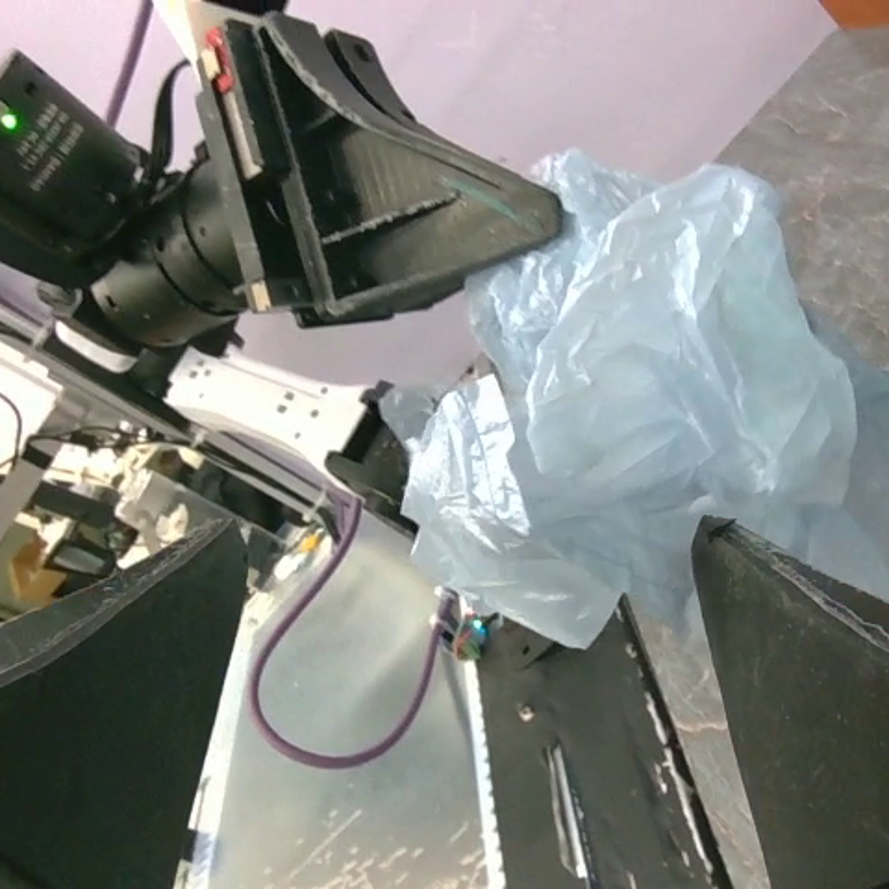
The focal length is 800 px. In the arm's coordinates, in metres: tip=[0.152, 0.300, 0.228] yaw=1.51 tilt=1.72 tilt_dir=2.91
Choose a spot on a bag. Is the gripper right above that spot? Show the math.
Bag: at (658, 406)
Going straight down, the gripper lands: right of the picture
Offset right in the picture ≈ 0.026 m (measured parallel to the ground, though from here the point appears left of the landing spot)
Offset up in the picture ≈ 0.051 m
Picture right, in the arm's axes = (cos(yaw), sin(yaw)) = (cos(1.51), sin(1.51)) = (0.061, 0.998)
Picture up, in the arm's axes = (-sin(yaw), cos(yaw)) = (-0.998, 0.061)
Move = offset right * picture right + offset up * picture up = 0.026 * (0.061, 0.998) + 0.051 * (-0.998, 0.061) = (-0.049, 0.029) m
Goal = tip + move = (0.152, 0.300) + (-0.049, 0.029) = (0.103, 0.329) m
Distance to move = sqrt((-0.049)^2 + 0.029^2) = 0.057 m
Lined up (within 0.02 m)? 0.057 >= 0.02, so no
